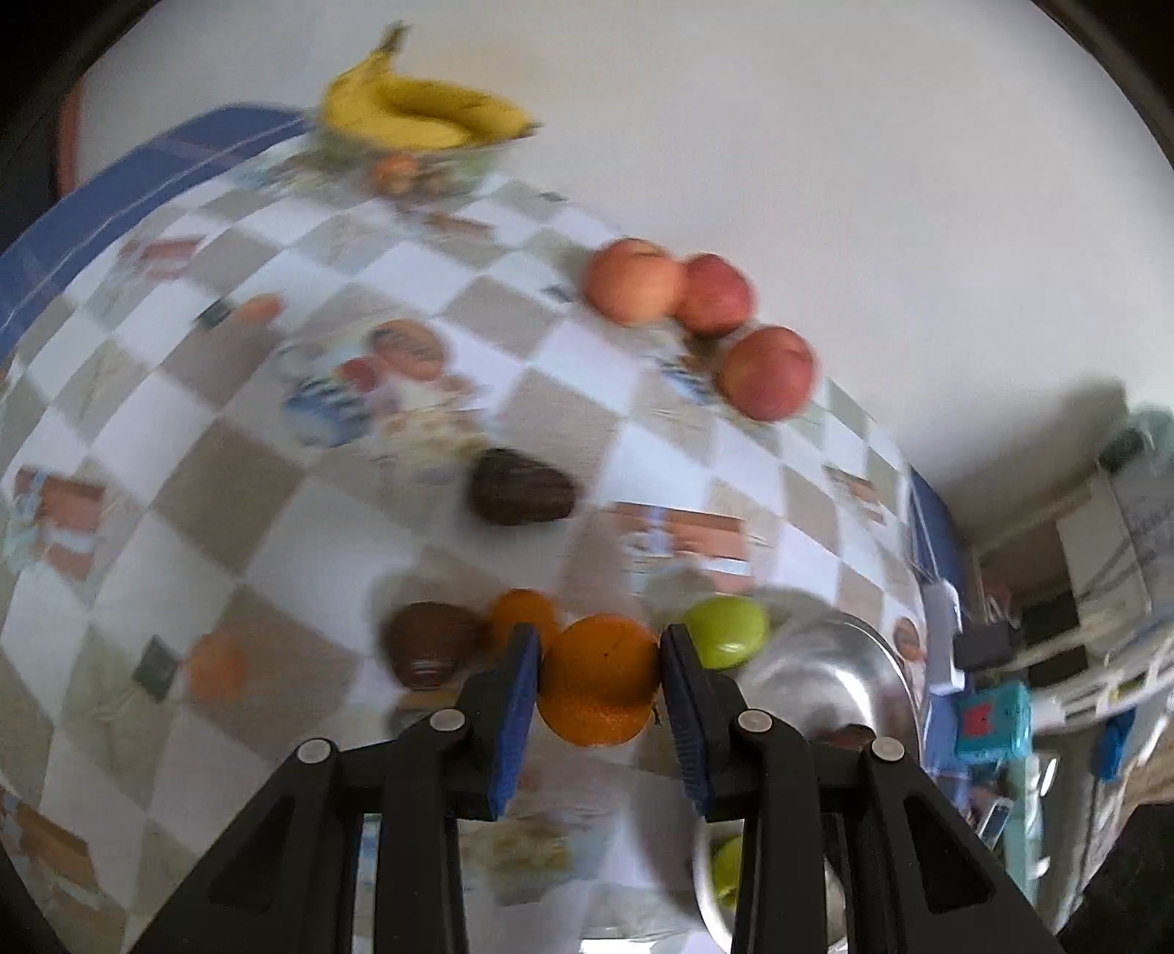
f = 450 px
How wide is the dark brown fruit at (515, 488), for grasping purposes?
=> approximately 0.031m
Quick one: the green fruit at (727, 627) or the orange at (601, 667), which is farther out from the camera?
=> the green fruit
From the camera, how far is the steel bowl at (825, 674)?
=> approximately 0.266m
